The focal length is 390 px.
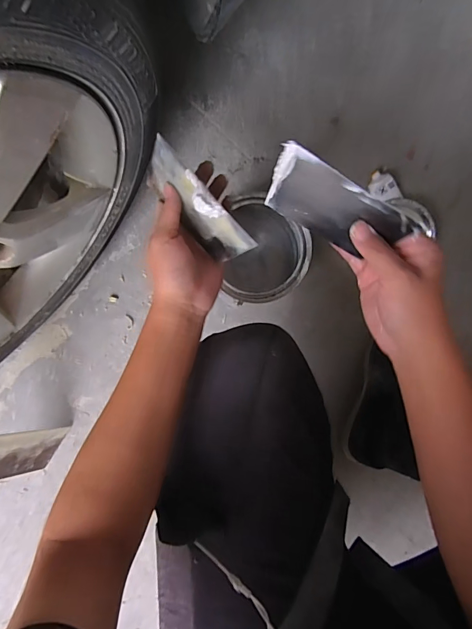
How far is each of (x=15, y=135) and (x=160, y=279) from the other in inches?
6.39

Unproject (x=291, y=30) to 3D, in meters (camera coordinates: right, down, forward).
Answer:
(0.095, -0.490, 0.677)

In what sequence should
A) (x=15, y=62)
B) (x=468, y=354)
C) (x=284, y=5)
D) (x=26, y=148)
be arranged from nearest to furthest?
(x=15, y=62)
(x=26, y=148)
(x=284, y=5)
(x=468, y=354)

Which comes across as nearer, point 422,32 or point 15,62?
point 15,62

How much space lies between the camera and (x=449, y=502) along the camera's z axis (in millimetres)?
312

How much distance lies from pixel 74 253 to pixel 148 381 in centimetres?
29.5

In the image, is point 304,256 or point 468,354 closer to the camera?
point 304,256

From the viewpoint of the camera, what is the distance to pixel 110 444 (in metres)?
0.349

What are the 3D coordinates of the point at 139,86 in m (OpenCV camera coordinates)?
(-0.090, -0.212, 0.366)

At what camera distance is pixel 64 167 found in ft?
1.486

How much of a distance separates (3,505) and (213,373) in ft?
1.737

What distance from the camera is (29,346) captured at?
0.678m

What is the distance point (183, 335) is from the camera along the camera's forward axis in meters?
0.388

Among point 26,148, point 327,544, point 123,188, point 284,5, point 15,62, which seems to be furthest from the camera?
point 284,5

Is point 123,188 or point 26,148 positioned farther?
point 123,188

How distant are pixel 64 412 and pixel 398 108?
79.8 cm

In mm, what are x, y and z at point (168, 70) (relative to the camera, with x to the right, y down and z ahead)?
(-112, -402, 647)

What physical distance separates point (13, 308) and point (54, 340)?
12.3 cm

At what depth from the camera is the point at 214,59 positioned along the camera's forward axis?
2.173 ft

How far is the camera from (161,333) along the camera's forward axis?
38.3 cm

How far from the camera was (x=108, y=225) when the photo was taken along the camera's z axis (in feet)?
1.864

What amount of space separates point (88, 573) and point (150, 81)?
430mm

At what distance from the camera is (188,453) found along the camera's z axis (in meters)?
0.405
